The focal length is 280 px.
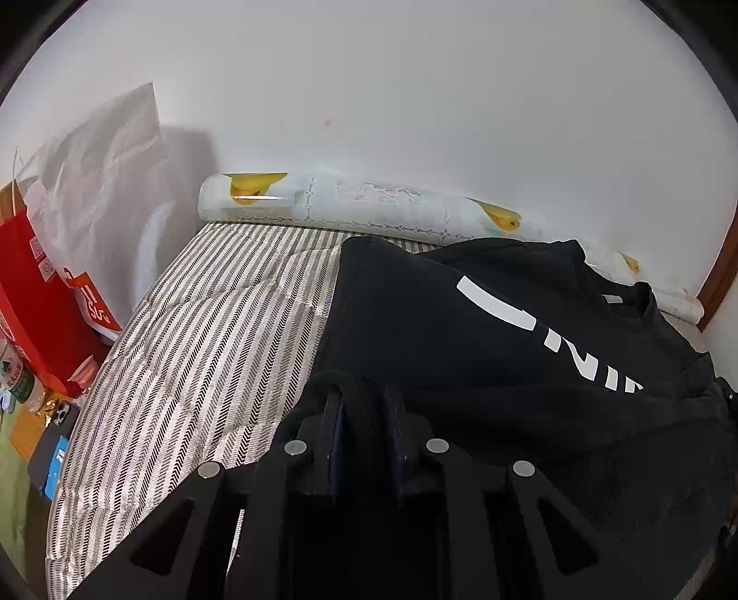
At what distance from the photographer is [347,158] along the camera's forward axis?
26.2cm

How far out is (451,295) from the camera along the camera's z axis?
16.2 centimetres

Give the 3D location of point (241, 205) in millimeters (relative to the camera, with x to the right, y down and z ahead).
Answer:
(-118, -108, 237)

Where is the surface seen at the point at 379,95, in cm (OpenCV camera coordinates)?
(1.3, -21.8, 21.5)

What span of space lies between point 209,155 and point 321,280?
0.22 meters

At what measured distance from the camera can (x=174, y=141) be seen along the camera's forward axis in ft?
0.70

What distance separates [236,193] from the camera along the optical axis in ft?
0.77

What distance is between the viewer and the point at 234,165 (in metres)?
0.26

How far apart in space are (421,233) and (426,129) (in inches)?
4.49

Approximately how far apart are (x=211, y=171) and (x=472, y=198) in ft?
0.99

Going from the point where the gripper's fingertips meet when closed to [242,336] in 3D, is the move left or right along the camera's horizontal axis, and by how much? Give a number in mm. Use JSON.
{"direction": "left", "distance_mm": 75}

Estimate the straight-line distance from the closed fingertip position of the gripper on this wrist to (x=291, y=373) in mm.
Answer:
43

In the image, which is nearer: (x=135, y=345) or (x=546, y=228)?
(x=135, y=345)

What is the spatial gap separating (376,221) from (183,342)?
18.8 centimetres

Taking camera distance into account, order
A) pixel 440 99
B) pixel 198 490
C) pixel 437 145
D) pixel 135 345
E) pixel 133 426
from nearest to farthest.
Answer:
pixel 198 490
pixel 133 426
pixel 135 345
pixel 440 99
pixel 437 145

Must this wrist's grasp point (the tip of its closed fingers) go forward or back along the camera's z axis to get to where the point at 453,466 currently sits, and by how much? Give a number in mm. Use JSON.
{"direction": "back", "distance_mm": 62}

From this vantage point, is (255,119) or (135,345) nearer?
(135,345)

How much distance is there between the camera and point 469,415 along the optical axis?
123 millimetres

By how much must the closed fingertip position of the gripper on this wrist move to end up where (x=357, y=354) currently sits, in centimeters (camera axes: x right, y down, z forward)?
(-0.4, -1.9, 0.0)

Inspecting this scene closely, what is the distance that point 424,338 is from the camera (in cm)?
14.5

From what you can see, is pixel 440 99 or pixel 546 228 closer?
pixel 440 99

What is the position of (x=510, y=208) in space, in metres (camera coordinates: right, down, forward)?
(0.168, -0.129, 0.284)

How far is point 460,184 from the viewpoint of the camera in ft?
0.90

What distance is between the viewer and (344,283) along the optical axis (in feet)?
0.52

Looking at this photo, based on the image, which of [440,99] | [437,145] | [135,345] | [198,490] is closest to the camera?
[198,490]

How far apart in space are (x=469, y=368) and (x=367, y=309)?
0.06 meters

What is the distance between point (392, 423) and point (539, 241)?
26.5 cm
